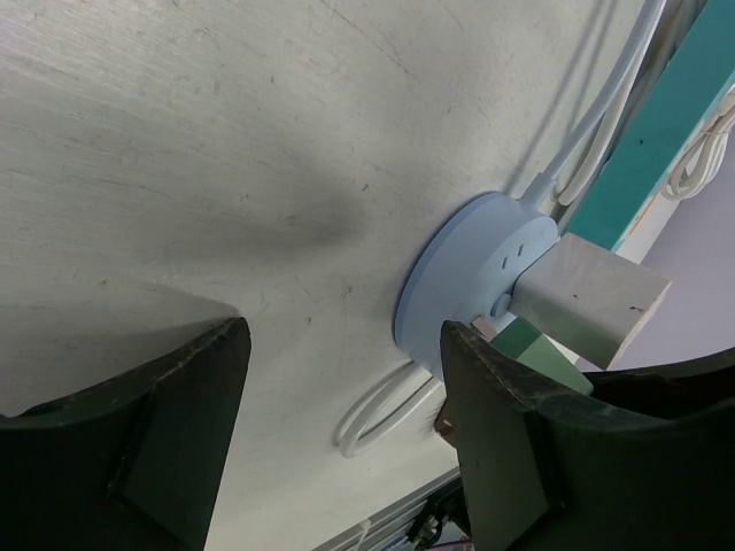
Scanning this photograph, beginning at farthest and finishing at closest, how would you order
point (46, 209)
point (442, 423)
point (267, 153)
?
point (442, 423) > point (267, 153) > point (46, 209)

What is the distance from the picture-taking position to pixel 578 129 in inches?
8.81

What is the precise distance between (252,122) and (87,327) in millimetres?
67

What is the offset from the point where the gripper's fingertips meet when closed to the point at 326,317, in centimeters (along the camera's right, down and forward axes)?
(-0.8, -0.2, 3.4)

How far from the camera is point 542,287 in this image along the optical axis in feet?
0.723

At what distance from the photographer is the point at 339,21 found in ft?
0.388

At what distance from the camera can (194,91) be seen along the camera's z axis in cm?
10.2

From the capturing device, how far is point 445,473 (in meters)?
0.475

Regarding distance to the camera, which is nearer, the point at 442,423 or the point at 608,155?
the point at 608,155

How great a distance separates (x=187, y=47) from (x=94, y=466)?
0.084 metres

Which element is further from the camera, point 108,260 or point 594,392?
point 594,392

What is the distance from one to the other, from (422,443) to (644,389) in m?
0.211

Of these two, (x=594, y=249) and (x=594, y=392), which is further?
(x=594, y=249)

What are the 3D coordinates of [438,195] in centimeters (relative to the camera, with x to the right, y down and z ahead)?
(3.4, -3.6, 19.5)

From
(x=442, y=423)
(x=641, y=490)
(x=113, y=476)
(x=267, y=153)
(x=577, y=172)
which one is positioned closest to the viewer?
(x=641, y=490)

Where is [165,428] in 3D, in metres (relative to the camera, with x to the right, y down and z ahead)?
(-0.038, 0.029, 0.088)

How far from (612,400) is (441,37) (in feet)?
0.542

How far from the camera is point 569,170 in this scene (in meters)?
0.273

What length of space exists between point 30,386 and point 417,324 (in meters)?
0.151

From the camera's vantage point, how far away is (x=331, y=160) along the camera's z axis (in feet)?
0.464

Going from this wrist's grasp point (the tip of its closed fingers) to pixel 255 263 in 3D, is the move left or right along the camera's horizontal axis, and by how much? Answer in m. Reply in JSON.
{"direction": "left", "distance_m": 0.027}

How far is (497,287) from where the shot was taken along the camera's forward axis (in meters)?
0.217

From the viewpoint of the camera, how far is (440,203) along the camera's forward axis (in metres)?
0.199

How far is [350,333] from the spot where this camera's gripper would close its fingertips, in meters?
0.054

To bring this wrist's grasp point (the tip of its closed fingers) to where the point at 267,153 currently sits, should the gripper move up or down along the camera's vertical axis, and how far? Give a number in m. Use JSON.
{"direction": "up", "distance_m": 0.052}

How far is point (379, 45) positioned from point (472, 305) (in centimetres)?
12.1

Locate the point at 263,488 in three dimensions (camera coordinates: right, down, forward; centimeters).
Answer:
(-4.7, 10.2, 22.0)
